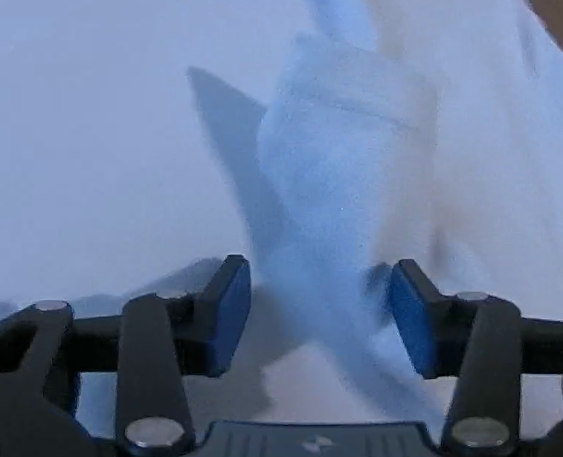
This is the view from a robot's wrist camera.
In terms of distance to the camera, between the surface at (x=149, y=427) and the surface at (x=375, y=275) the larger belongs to the surface at (x=375, y=275).
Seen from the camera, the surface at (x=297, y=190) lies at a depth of 16.2 centimeters.
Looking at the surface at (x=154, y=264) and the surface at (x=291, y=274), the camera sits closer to the surface at (x=154, y=264).
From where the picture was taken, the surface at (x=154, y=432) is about 6.7 centimeters away.
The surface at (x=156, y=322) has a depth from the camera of 9.6 centimeters.
